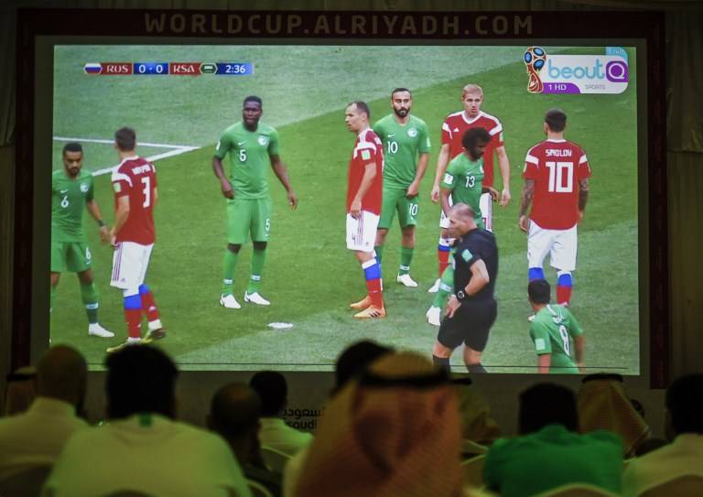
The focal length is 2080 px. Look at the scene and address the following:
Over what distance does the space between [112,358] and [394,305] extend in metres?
10.7

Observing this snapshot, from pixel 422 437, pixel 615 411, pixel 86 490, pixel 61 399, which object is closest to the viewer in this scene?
pixel 422 437

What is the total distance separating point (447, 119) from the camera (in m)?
15.0

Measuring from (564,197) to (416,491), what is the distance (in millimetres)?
12753

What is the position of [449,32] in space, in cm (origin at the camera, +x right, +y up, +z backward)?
(71, 155, -1491)

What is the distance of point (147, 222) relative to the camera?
592 inches

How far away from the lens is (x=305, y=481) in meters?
2.38

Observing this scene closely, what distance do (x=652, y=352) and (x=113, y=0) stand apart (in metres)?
4.85

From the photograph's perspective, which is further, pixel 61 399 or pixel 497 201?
pixel 497 201

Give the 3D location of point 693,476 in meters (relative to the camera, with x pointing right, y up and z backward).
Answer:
(0.83, -0.55, -5.04)

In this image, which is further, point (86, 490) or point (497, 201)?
point (497, 201)

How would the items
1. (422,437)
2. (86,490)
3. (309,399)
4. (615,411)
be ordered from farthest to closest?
(309,399), (615,411), (86,490), (422,437)

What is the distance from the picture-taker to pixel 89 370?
14961 millimetres

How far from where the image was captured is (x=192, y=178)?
15109mm

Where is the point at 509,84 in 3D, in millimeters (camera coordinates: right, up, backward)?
(1128, 1171, -14836)

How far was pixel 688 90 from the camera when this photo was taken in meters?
15.7

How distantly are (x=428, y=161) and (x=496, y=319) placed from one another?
1.27 m

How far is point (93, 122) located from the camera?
14945 mm

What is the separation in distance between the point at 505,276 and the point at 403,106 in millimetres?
1435

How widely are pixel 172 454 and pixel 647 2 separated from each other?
11567 mm

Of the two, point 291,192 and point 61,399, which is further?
point 291,192

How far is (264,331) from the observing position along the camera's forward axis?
48.8ft

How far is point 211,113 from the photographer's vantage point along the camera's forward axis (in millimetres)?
15117
